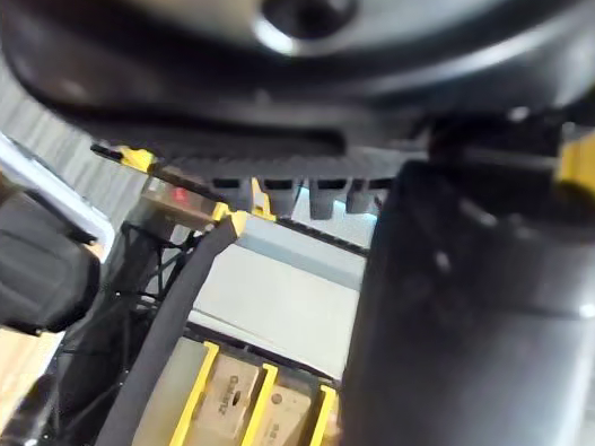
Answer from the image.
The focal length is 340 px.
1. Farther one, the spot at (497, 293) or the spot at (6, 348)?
The spot at (6, 348).
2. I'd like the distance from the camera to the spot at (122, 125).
About 5.4 centimetres.
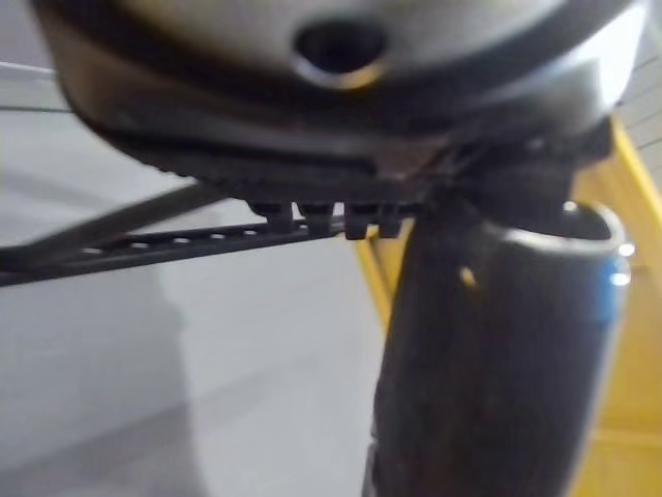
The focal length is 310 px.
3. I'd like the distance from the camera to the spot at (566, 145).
About 4.2 centimetres.
